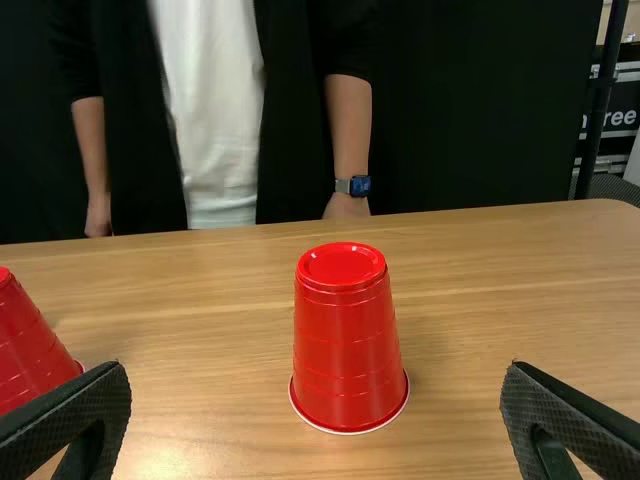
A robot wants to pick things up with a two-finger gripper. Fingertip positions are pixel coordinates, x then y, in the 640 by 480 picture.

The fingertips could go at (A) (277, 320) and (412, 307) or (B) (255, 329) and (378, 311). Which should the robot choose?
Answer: A

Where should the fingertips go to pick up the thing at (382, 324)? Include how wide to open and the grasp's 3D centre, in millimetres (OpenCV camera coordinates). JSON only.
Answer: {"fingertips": [[280, 310], [407, 302]], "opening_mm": 87, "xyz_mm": [21, 44, 266]}

